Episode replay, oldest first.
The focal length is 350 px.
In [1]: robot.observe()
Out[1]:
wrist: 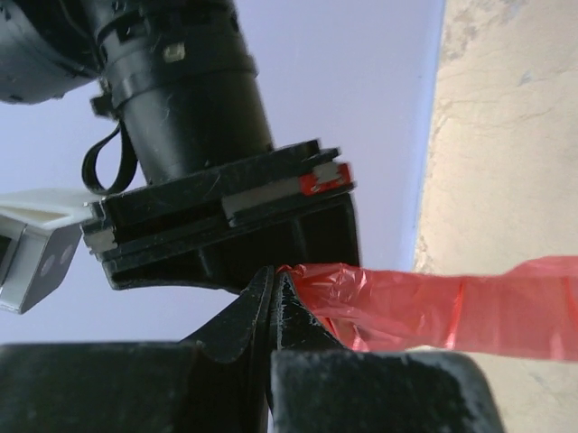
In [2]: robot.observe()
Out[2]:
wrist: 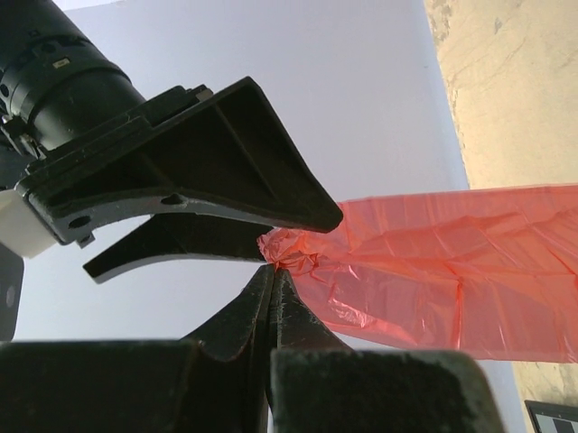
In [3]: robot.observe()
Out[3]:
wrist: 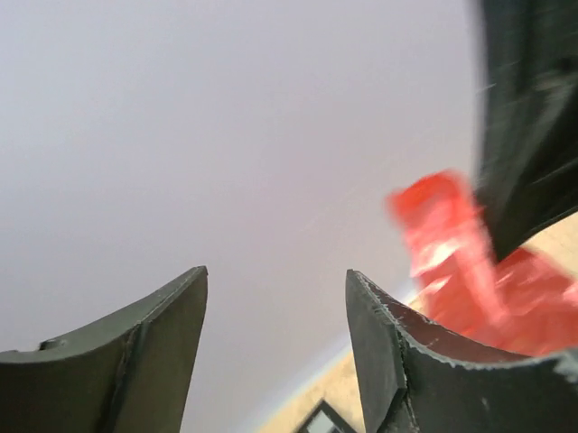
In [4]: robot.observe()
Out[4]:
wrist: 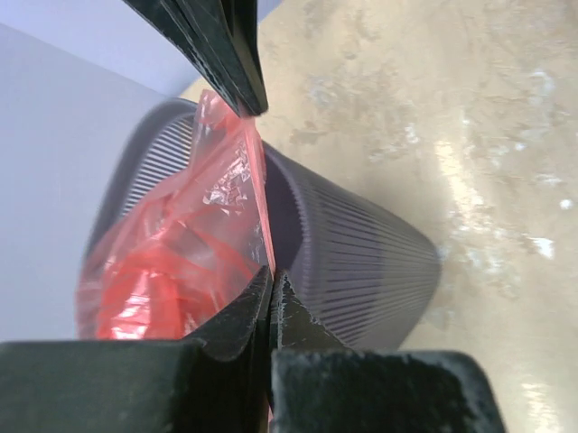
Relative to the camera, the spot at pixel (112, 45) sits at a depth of 71 centimeters.
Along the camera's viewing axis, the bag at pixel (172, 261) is 23 centimeters out.
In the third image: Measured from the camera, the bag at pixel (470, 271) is 14 centimeters away.
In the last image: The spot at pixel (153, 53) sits 74 centimeters from the camera.
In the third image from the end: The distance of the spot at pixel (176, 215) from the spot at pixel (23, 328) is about 59 centimeters.
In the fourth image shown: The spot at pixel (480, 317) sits 39 centimeters from the camera.
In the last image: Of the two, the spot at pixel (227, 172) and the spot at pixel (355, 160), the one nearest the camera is the spot at pixel (227, 172).
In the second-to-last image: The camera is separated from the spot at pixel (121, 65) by 44 centimeters.
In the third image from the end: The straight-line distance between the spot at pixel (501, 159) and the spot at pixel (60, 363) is 54 centimeters.
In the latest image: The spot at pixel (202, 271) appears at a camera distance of 23 centimeters.
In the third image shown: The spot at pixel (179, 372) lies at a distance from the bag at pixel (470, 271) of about 12 centimeters.
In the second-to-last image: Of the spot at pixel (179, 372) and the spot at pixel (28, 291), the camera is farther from the spot at pixel (28, 291).
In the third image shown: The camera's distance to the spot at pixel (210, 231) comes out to 56 centimeters.
